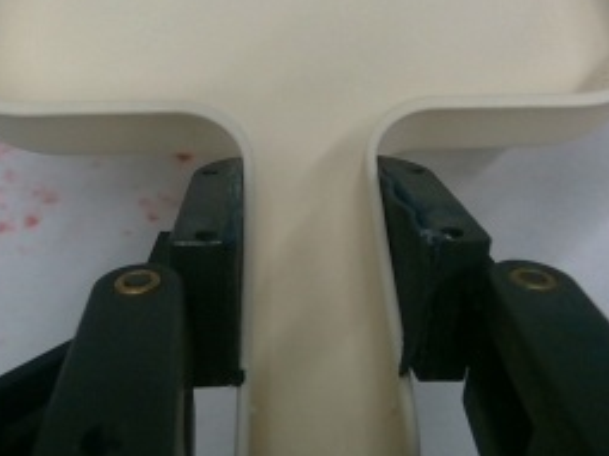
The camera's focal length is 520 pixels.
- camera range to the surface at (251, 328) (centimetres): 9.3
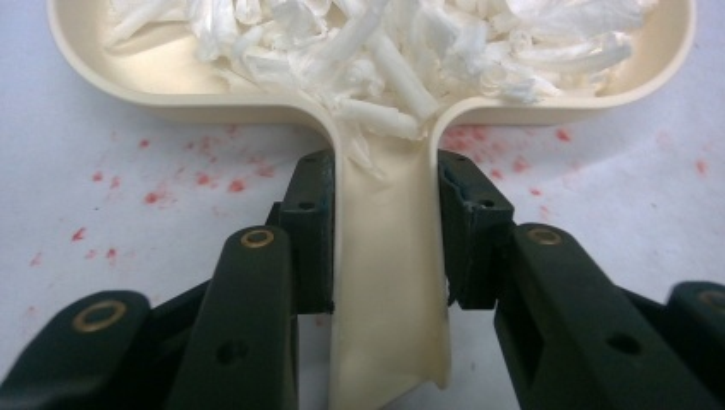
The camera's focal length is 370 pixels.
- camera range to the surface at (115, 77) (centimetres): 9.9
